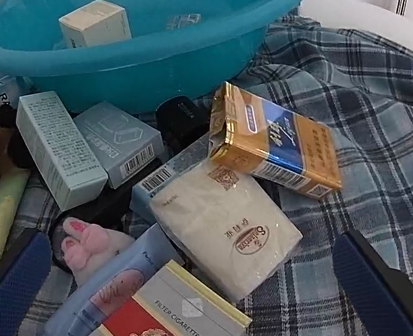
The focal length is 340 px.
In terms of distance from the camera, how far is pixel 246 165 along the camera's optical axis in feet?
0.61

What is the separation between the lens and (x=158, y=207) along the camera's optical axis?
6.97 inches

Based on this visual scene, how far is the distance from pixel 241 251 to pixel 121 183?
0.298 feet

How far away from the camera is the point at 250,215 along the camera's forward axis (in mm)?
186

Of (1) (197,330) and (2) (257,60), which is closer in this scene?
(1) (197,330)

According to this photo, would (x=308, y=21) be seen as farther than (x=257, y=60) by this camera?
Yes

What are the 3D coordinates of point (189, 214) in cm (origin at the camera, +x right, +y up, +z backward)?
(-0.9, -2.5, -17.7)

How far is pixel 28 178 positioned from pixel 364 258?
24.9 centimetres

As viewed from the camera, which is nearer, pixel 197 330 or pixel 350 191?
pixel 197 330

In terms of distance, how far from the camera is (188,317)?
15.4 cm

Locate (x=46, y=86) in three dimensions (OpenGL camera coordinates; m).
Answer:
(-0.119, 0.059, -0.224)

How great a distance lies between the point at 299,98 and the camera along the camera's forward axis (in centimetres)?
25.9

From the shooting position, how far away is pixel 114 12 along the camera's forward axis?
0.31 metres

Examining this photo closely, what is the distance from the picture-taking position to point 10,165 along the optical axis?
0.783 feet

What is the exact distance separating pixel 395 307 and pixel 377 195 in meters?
0.15

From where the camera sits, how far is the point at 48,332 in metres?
0.15

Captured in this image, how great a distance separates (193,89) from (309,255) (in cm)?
15.6
